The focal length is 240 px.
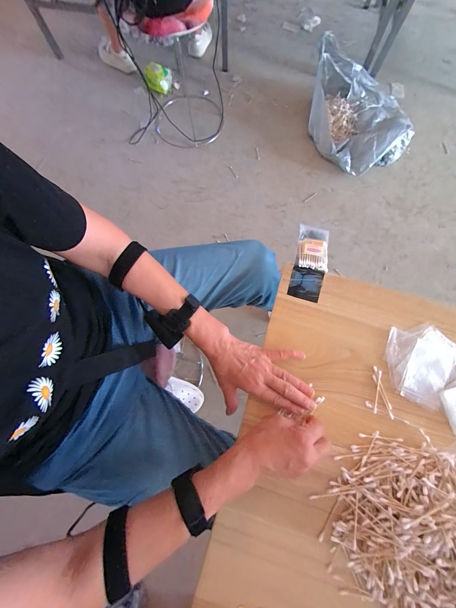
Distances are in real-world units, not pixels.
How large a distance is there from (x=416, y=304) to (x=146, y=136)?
1.37 m

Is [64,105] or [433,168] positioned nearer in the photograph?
[433,168]

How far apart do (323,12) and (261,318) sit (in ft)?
6.54

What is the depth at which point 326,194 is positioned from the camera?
1112 mm

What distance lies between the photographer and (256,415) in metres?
0.40

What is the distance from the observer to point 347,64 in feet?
3.49

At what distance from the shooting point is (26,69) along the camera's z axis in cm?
133.8

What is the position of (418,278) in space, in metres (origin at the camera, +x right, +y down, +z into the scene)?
(0.823, -0.113, 1.015)

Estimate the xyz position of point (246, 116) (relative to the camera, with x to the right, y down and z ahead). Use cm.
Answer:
(9.9, -98.4, 126.0)

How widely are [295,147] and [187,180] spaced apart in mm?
554

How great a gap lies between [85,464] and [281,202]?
1.12 meters

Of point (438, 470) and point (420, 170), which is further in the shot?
point (420, 170)

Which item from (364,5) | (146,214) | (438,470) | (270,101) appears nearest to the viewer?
(438,470)

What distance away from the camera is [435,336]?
42.2cm

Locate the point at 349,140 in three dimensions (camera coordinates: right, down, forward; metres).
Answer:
(0.564, -0.759, 1.100)

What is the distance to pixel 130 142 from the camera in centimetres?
117.7

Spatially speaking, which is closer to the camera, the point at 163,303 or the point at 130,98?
the point at 163,303

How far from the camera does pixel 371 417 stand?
396 millimetres

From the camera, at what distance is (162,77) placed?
123.7 centimetres

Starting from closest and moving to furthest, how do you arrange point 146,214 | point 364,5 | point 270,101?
point 146,214, point 270,101, point 364,5

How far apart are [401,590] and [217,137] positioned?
1.53m

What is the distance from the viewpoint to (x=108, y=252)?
1.055 ft

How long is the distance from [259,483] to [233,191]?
1.12 metres
